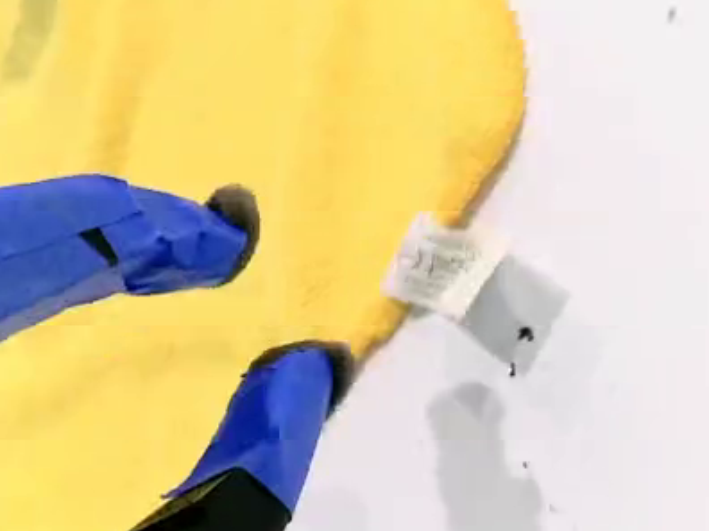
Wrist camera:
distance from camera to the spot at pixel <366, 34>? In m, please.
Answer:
about 0.22 meters
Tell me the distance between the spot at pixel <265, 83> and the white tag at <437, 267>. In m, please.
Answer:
about 0.09 meters
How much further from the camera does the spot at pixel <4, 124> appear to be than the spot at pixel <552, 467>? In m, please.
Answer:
about 0.18 meters
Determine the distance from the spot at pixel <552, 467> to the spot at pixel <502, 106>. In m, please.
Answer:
about 0.08 meters
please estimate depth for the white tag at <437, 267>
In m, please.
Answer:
about 0.19 meters
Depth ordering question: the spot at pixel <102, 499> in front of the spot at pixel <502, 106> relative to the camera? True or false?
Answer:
false
